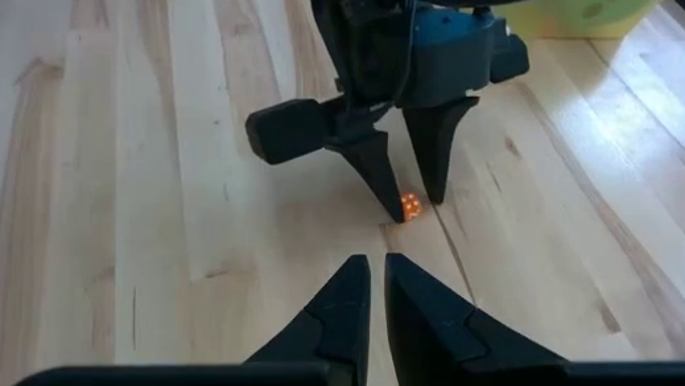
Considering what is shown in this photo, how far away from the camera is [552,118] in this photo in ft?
1.217

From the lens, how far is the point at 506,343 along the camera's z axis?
0.064 meters

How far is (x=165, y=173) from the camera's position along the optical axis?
32.0 centimetres

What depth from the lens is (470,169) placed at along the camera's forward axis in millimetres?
337

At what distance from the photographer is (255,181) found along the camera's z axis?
321mm

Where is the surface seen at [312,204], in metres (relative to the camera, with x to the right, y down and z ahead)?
(-0.022, 0.008, 0.312)

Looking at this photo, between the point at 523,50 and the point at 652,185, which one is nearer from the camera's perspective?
the point at 523,50

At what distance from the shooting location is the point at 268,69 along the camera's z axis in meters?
0.386

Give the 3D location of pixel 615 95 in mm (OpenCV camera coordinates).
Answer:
(248, -88, 390)

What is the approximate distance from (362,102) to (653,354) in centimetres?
24.0

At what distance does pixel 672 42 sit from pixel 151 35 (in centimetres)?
51.2

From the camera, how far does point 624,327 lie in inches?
10.76

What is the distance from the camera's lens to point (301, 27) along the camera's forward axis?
419 mm

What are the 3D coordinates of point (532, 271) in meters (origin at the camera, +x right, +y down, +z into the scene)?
(0.130, 0.054, 0.291)

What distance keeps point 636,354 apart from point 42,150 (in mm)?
437

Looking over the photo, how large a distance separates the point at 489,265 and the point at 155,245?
22.7cm

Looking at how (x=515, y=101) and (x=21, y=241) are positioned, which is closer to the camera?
(x=21, y=241)

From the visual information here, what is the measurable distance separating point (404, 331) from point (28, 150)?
0.352 metres

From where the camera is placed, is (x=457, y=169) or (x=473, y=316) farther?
(x=457, y=169)

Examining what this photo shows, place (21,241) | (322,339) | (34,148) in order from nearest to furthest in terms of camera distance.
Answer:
(322,339)
(21,241)
(34,148)

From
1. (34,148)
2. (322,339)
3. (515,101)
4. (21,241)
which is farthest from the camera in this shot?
(515,101)

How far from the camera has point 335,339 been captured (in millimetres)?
65

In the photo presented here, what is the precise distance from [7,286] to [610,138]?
45.9 centimetres
